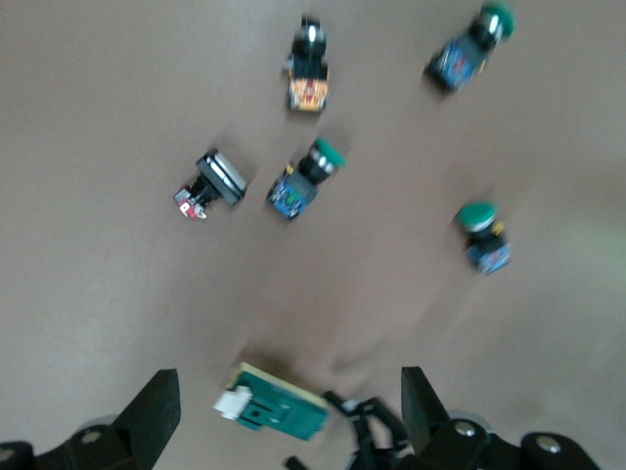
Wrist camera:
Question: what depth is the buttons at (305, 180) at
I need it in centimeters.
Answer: 35.6

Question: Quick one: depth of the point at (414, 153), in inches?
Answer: 15.6

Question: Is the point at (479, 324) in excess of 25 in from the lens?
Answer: no

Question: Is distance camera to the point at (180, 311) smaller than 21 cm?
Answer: no

